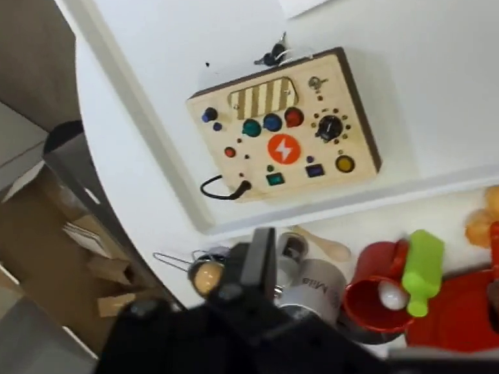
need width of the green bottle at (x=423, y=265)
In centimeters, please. ~4.5 centimeters
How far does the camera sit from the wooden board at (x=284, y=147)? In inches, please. ~21.8 inches
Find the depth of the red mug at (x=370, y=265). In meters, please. ~0.584 meters
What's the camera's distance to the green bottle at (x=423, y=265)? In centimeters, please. ~54.2 centimeters
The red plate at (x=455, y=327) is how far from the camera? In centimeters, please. ~55.8 centimeters
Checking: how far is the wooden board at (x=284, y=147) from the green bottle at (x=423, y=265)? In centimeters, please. ~21.1 centimeters
